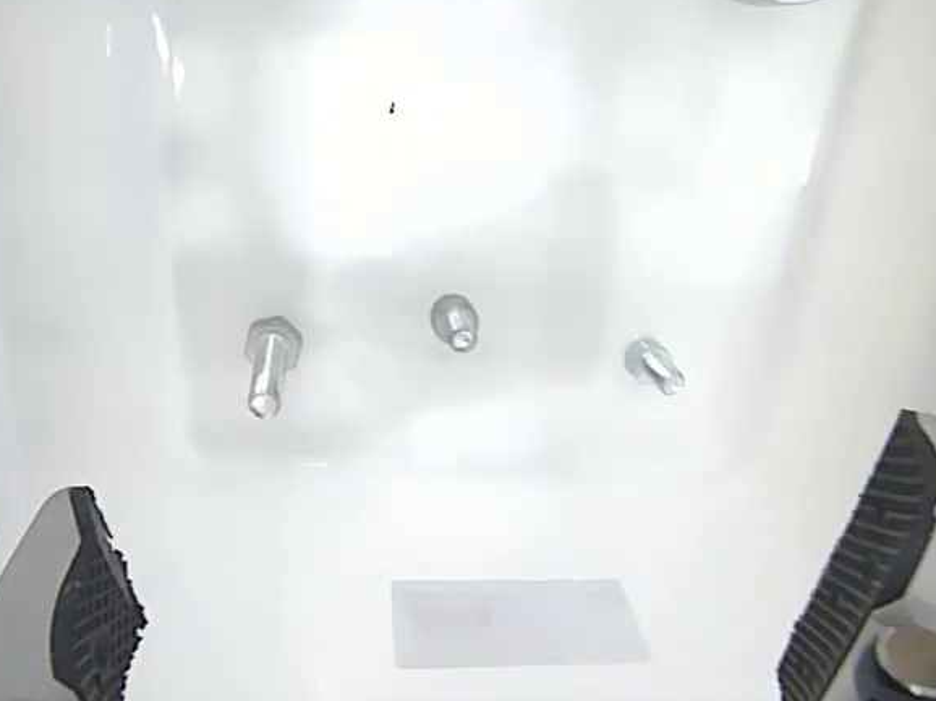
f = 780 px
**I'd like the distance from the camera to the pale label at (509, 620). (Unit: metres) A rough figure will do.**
approximately 0.19 m

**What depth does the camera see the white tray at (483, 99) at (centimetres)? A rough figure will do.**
approximately 19 cm

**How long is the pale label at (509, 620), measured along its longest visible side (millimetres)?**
approximately 61 mm

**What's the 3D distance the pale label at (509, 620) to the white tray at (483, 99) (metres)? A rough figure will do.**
approximately 0.13 m

